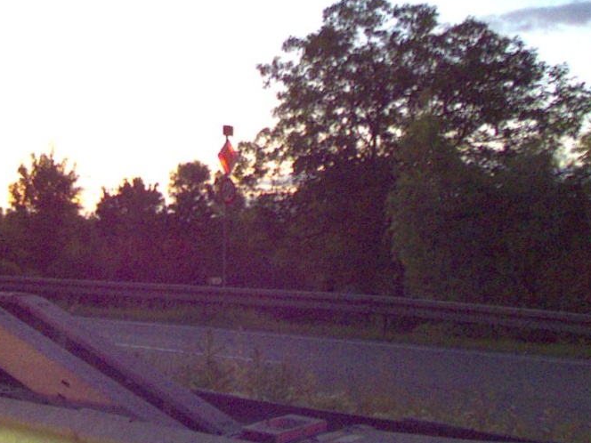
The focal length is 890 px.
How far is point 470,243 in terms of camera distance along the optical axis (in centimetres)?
1957

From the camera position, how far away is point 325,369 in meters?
11.4

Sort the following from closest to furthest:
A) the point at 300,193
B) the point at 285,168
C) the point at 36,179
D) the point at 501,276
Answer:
the point at 501,276 < the point at 300,193 < the point at 285,168 < the point at 36,179

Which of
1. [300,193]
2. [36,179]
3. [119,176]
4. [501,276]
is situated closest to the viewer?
[501,276]

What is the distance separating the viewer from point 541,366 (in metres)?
13.1

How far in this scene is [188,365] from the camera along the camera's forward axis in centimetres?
1145

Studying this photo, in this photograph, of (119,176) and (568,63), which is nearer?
(568,63)

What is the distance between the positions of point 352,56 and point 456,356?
2187cm

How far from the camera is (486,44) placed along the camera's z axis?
35.4 metres

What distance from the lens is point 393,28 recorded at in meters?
36.1

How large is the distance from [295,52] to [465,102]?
7147 millimetres

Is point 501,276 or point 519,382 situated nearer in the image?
point 519,382

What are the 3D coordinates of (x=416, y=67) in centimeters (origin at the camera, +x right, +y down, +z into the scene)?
(439, -567, 3496)

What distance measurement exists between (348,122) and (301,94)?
3129mm

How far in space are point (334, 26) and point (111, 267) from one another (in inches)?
543

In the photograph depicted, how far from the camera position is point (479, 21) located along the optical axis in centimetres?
3513

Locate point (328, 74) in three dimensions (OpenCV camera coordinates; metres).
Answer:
(1.09, -5.28, 33.42)

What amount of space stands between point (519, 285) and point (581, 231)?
5.17ft

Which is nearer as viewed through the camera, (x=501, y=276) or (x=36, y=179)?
(x=501, y=276)

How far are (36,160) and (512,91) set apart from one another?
20891 mm

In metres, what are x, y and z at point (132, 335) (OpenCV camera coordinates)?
(-2.88, 1.97, 15.44)

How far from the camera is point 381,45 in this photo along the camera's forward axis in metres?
36.0

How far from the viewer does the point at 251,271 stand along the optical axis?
1300 inches
